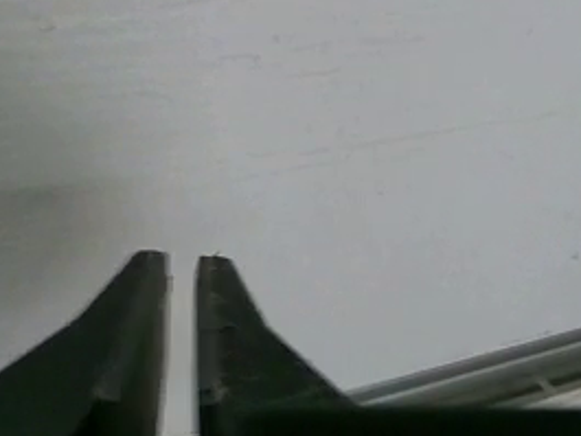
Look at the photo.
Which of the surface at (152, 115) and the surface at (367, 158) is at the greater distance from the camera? the surface at (367, 158)
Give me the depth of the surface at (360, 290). 249 millimeters
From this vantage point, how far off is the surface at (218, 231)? 212 millimeters
